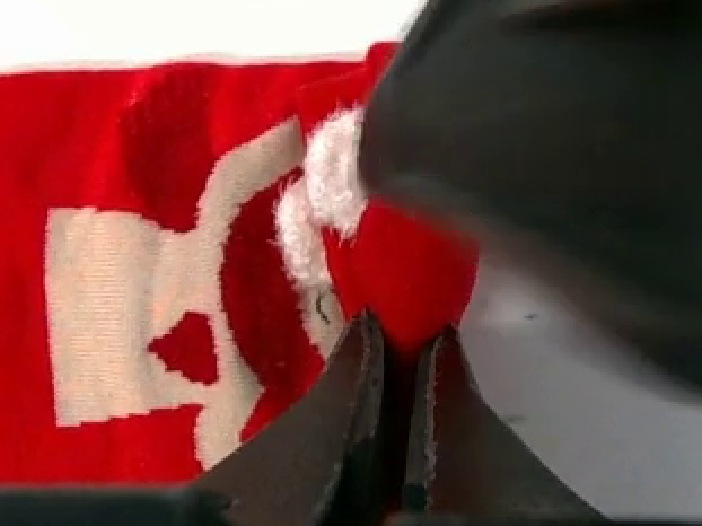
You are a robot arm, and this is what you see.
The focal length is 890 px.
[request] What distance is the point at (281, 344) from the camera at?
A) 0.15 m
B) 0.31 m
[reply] A) 0.15 m
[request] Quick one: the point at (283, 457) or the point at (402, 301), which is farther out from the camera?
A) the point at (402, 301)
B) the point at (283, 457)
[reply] A) the point at (402, 301)
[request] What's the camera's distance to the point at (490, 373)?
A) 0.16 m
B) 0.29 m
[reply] A) 0.16 m
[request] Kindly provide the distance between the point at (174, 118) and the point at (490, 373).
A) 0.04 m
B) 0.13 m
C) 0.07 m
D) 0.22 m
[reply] C) 0.07 m
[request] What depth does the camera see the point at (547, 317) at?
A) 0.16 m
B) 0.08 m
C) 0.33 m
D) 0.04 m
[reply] A) 0.16 m
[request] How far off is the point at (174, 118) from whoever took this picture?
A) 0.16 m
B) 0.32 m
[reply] A) 0.16 m
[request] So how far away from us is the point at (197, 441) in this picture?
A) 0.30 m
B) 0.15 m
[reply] B) 0.15 m
